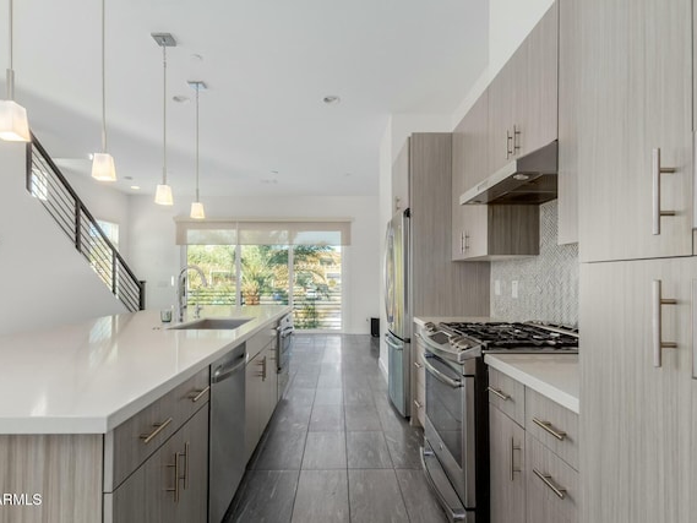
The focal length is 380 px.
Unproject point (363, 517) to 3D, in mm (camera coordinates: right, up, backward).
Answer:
(73, -1284, -1892)

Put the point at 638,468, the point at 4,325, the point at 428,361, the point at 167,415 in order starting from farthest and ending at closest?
the point at 4,325 → the point at 428,361 → the point at 167,415 → the point at 638,468

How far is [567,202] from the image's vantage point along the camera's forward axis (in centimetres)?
145

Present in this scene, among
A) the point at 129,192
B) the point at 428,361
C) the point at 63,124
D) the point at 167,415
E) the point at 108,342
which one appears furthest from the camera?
the point at 129,192

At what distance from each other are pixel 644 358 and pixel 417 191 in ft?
7.67

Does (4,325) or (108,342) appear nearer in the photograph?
(108,342)

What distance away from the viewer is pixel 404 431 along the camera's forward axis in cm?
291

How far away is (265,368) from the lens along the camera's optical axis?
2.68 metres

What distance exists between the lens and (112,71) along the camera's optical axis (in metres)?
3.07

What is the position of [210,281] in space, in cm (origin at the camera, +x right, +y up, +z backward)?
(-290, -41, -787)

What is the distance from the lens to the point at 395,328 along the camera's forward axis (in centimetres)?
333

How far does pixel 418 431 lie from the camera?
2.91 metres

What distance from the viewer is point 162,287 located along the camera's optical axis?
312 inches

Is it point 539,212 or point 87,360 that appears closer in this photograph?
point 87,360

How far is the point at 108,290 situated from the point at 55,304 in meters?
0.54

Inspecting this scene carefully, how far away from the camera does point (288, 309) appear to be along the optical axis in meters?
3.78

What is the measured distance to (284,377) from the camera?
363 cm

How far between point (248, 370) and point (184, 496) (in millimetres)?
874

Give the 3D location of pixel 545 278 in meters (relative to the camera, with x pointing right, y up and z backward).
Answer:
(1.16, -0.10, -2.22)

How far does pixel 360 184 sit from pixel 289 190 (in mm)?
1474

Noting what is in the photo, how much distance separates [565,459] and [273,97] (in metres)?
3.51

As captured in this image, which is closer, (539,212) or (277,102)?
(539,212)

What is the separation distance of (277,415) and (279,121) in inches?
118
